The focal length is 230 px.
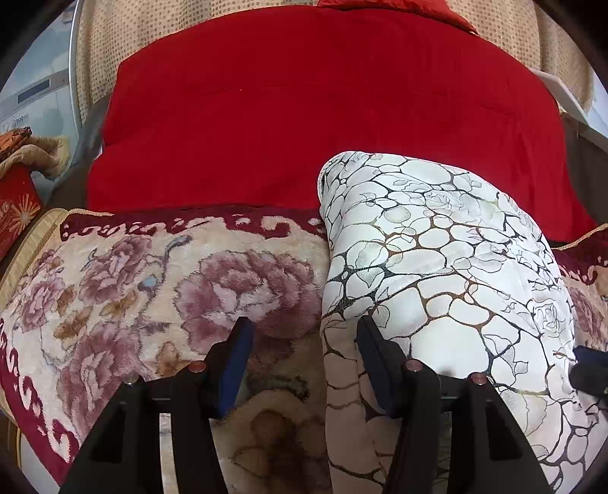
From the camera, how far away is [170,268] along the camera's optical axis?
23.0 cm

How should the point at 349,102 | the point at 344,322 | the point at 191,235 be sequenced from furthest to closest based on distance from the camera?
the point at 349,102 > the point at 191,235 > the point at 344,322

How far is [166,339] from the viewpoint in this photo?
0.547ft

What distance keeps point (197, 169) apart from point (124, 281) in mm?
244

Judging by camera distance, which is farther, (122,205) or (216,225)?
(122,205)

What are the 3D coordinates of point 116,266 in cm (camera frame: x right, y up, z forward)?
(-26.0, -0.8, 24.8)

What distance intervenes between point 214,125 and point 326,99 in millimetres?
214

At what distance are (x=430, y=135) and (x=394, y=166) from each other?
0.238 m

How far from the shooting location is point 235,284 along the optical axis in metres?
0.223

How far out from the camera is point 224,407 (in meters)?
0.065

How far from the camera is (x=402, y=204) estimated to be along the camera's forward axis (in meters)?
0.161

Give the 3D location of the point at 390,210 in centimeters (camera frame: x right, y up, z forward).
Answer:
(6.4, 3.8, 16.1)

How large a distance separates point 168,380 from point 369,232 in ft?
0.479

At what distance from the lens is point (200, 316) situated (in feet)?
0.622

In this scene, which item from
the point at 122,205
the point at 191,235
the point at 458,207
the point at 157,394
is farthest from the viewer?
the point at 122,205

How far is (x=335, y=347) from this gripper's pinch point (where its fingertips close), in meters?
0.024

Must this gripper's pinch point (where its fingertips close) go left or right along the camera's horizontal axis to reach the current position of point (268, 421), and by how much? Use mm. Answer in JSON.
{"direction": "left", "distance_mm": 24}

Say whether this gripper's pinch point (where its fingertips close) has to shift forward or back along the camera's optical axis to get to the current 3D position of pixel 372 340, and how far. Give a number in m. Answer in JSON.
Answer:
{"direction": "back", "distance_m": 0.038}

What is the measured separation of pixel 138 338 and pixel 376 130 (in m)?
0.439

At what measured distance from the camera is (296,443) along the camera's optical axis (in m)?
0.121

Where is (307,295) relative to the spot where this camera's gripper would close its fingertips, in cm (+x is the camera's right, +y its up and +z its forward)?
(0.4, 0.2, 8.9)

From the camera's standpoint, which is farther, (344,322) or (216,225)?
(216,225)

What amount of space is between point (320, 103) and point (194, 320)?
39.3cm

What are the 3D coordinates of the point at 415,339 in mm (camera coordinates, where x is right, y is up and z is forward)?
(53, -37, 97)

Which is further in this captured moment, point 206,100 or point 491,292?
point 206,100

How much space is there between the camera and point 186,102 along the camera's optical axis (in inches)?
14.48

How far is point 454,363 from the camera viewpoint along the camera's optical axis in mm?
82
